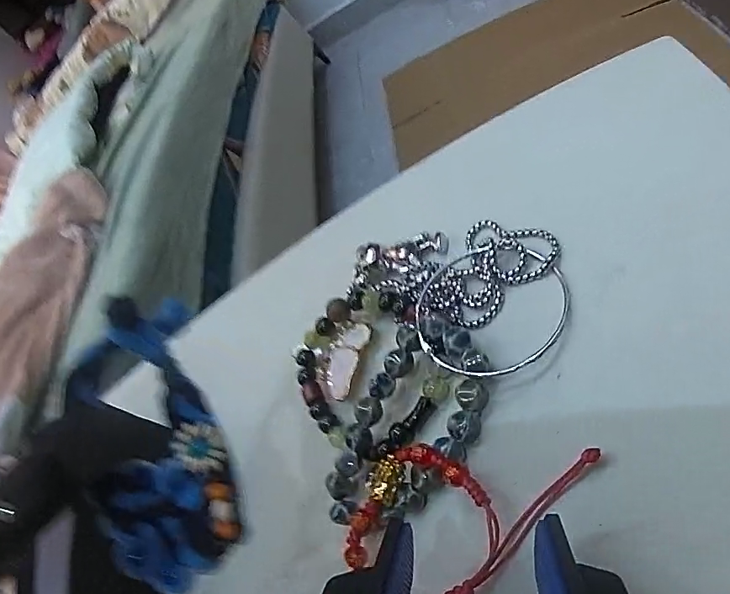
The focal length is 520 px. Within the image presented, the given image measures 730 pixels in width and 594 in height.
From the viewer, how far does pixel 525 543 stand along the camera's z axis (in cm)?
12.9

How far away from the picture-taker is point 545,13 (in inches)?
40.14

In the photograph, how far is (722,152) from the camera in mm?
142

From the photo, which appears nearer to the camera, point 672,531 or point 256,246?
point 672,531

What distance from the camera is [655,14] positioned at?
2.687 feet

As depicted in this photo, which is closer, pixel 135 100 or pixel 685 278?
pixel 685 278

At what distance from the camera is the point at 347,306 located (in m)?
0.204

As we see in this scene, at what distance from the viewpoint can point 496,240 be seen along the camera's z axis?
0.187 meters

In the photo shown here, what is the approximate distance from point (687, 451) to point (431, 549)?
83 millimetres

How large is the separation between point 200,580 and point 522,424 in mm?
168

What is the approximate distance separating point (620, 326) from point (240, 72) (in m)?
0.963

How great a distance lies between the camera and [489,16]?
3.747 feet

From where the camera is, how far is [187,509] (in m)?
0.133

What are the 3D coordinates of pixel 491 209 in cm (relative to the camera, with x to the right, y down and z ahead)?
(4.8, -3.5, 19.5)

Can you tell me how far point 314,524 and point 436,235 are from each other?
0.393 feet

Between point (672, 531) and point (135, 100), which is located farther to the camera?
point (135, 100)

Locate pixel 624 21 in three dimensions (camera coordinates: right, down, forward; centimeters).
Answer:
(48.2, -59.7, 85.9)

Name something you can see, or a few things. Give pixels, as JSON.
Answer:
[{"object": "red cord bracelet", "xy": [455, 475]}, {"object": "silver ring hoop", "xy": [539, 342]}]
